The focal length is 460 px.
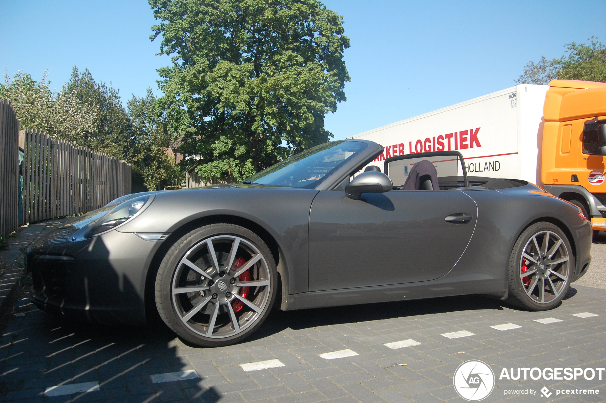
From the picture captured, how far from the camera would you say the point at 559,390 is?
2.43 metres

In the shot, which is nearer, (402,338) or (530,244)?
(402,338)

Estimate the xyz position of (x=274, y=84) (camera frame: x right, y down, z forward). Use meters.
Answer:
(-1.59, -6.56, 25.73)

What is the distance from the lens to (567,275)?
4.11 m

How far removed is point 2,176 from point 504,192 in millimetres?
7118

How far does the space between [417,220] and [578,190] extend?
8.00m

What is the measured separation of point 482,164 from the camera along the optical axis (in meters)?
10.8

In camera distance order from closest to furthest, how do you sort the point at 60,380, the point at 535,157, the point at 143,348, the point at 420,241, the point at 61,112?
the point at 60,380 < the point at 143,348 < the point at 420,241 < the point at 535,157 < the point at 61,112

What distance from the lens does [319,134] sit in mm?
29750

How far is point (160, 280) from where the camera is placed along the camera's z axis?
2777 mm

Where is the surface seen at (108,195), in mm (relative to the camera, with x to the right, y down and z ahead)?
(-7012, -232, 16469)

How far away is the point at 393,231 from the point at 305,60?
27919mm

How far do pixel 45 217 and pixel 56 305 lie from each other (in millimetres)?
8823

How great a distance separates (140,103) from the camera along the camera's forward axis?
46469 mm

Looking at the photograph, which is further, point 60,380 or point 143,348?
point 143,348

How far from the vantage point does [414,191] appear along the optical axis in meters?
3.62

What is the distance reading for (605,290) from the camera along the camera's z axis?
4.98 m

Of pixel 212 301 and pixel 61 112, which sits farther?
pixel 61 112

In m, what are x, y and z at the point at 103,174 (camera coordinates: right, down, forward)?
(-6.90, -0.93, 15.86)

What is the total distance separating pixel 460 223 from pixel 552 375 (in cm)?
131

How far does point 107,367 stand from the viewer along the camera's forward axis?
2580 mm

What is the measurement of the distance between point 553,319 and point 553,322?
0.43 ft

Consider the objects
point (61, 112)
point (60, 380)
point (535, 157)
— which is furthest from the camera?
point (61, 112)
